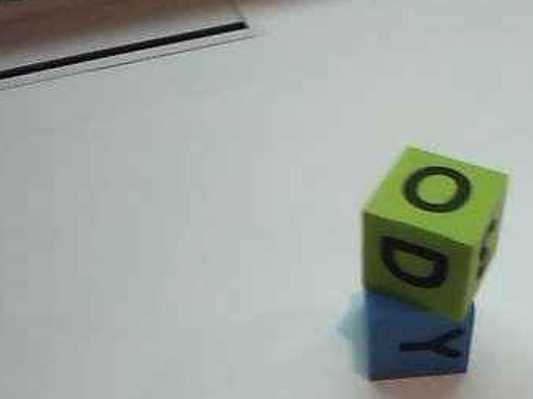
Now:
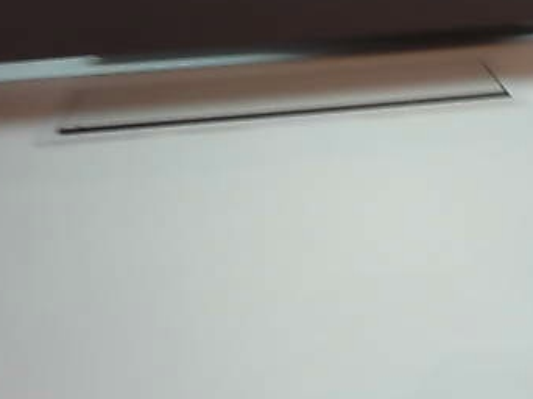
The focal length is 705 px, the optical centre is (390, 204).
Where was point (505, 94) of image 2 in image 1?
[243, 24]
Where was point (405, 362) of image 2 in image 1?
[149, 345]
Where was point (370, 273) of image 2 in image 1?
[111, 255]
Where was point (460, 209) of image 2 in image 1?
[199, 169]
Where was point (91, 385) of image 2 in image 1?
out of view
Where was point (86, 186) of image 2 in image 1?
out of view
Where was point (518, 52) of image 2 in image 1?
out of view
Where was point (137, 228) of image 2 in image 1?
out of view
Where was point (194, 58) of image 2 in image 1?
out of view
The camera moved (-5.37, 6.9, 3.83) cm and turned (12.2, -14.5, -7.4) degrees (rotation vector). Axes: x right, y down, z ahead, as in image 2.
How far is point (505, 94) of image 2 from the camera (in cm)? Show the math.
In image 1: (243, 24)
Lens distortion: small
With the camera's turn undone = (243, 24) rotated by (-12.2, 14.5, 7.4) degrees = (439, 175)
Parallax in y = 175 - 94 = 81 px
Pixels from centre = 175 - 204 = -29 px
Depth = (focal length × move down - pixels from centre × move ahead) / parallax = (705 × 6.9 - (-29) × 3.83) / 81 = (4864.5 - (-111.07)) / 81 = 4975.57 / 81 = 61.4 cm
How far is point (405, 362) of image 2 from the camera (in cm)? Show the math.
In image 1: (149, 345)
Lens distortion: small
With the camera's turn undone = (149, 345) rotated by (-12.2, 14.5, 7.4) degrees = (302, 476)
Parallax in y = 476 - 362 = 114 px
Pixels from centre = 476 - 204 = 272 px
Depth = (focal length × move down - pixels from centre × move ahead) / parallax = (705 × 6.9 - 272 × 3.83) / 114 = (4864.5 - 1041.76) / 114 = 3822.74 / 114 = 33.5 cm
